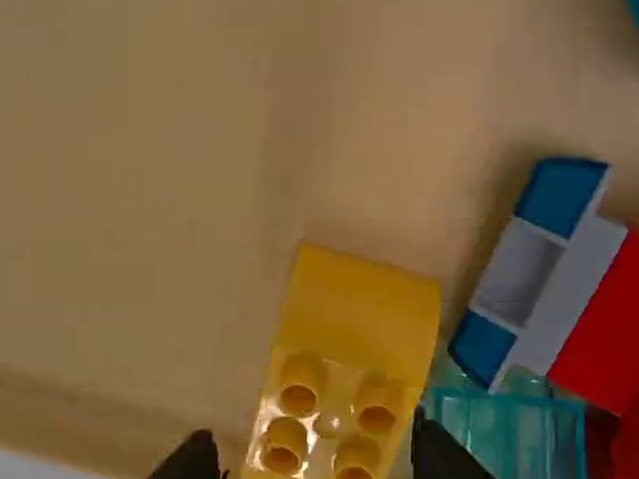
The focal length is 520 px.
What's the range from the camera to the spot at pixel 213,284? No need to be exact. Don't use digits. twelve centimetres
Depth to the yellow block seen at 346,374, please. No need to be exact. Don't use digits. eleven centimetres
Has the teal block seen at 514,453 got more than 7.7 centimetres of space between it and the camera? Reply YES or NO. YES
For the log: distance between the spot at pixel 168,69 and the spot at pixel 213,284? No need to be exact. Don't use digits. five centimetres
